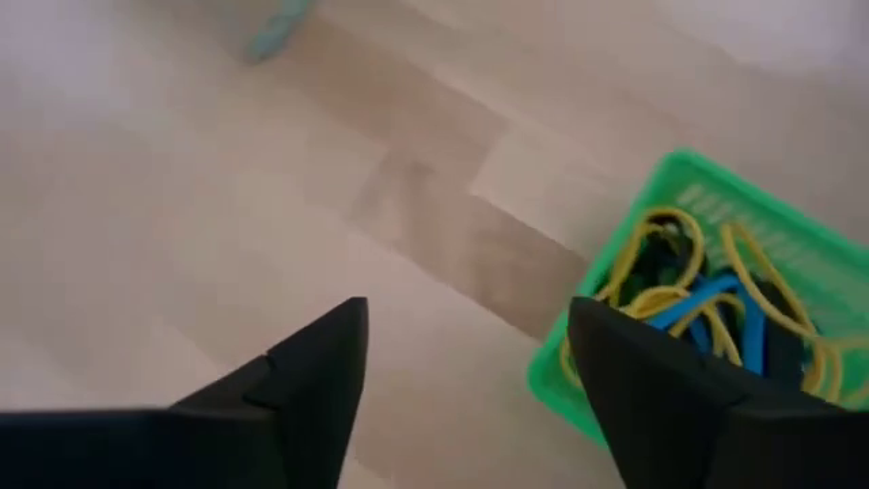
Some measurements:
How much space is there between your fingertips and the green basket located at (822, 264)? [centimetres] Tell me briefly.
From the fingertips, the distance to the green basket located at (822, 264) comes to 15.5 cm.
